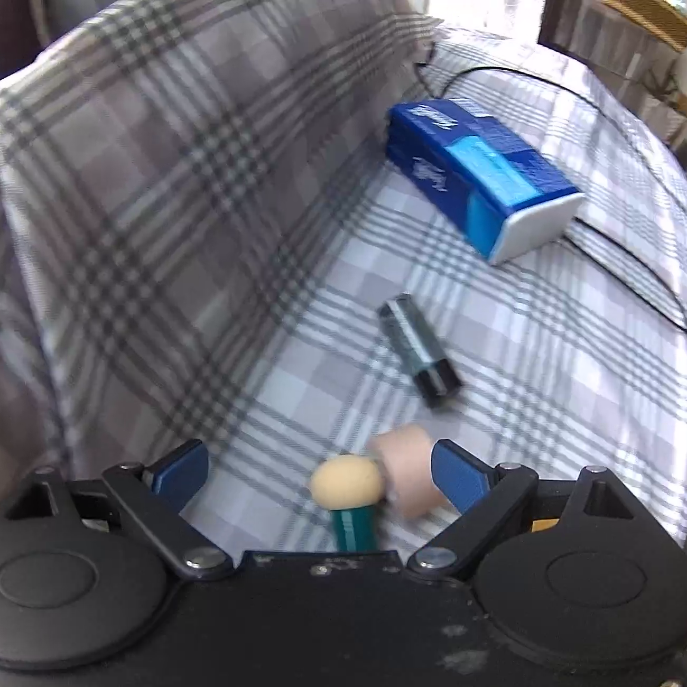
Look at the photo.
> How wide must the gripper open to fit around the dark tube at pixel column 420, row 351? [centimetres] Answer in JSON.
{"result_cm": 2.5}
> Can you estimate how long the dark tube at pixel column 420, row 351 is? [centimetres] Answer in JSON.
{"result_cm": 6.8}
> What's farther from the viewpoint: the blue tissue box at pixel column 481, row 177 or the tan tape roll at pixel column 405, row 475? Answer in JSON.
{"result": "blue tissue box"}
